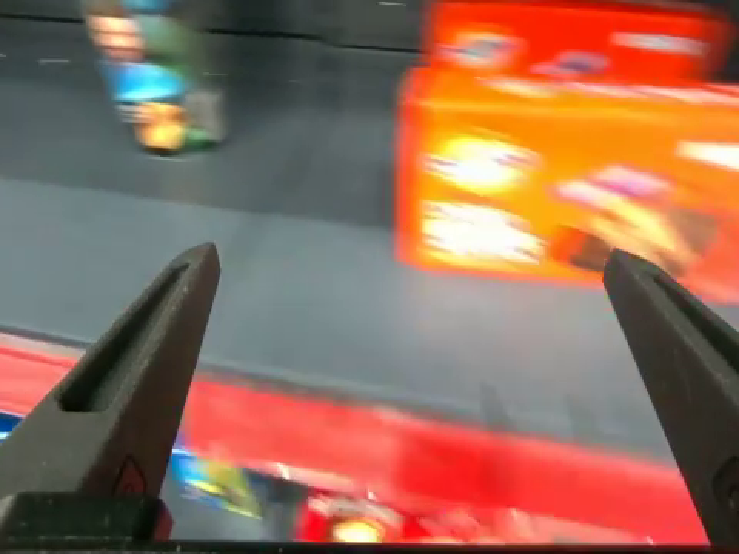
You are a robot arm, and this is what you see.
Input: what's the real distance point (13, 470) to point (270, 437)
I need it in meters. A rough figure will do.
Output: 0.20 m
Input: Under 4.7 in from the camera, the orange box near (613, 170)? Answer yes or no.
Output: no
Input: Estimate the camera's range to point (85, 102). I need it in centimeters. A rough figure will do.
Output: 47 cm
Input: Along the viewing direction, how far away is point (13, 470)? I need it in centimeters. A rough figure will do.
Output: 7 cm
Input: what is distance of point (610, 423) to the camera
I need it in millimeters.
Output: 223 mm
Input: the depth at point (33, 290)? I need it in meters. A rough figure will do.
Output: 0.29 m
